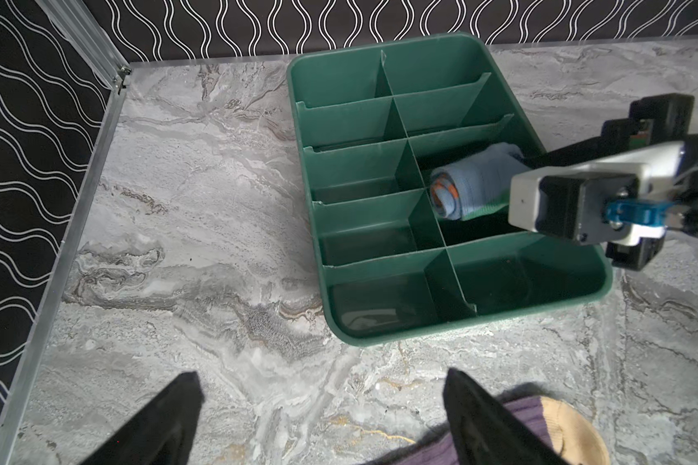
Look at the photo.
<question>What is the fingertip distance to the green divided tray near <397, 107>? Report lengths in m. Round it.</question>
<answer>The green divided tray near <397, 107> lies roughly 0.30 m from the fingertips.</answer>
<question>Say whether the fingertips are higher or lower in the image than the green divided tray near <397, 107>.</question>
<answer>In the image, the fingertips appear lower than the green divided tray near <397, 107>.</answer>
